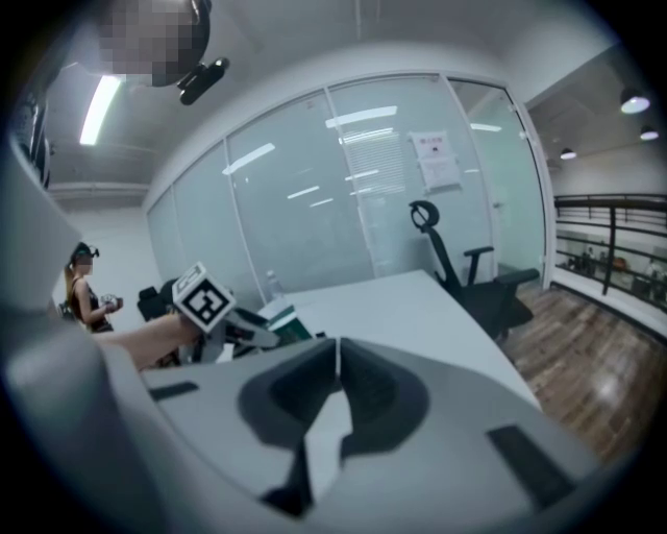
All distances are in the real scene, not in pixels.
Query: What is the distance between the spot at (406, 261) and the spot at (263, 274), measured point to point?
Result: ~127.6 cm.
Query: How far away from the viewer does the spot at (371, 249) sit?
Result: ~119.4 cm.
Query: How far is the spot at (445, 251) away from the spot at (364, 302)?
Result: ~45.0 cm.
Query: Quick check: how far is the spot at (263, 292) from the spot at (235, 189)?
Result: ~104.4 cm.
